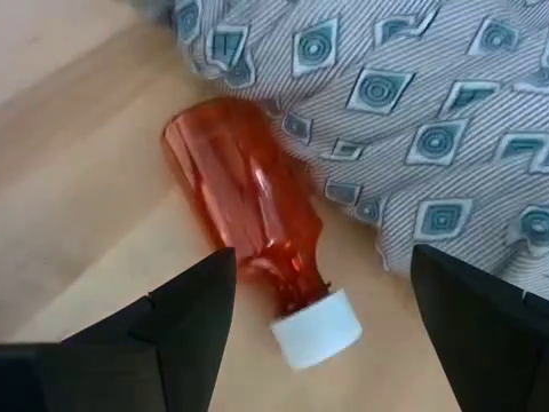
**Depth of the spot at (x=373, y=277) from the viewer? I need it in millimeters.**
About 168 millimeters.

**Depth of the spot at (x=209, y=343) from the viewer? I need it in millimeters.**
About 83 millimeters.

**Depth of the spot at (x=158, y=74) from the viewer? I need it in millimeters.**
About 185 millimeters.

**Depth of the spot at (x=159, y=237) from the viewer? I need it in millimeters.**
About 156 millimeters.

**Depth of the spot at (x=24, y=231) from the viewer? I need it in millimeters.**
About 147 millimeters.

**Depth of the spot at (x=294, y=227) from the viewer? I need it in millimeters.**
About 143 millimeters.

